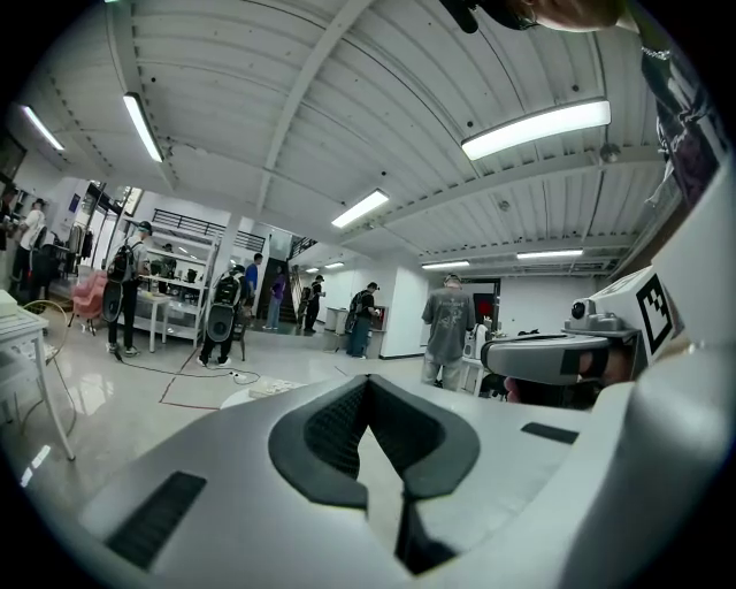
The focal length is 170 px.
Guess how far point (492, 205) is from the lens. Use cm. around 201.7 centimetres
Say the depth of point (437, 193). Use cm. around 211.4 centimetres
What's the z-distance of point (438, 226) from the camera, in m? around 2.996 metres
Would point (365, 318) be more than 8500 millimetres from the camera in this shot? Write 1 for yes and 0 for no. 0
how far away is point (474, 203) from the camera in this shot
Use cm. around 209.9 centimetres
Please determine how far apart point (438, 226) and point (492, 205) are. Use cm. around 108.2 centimetres
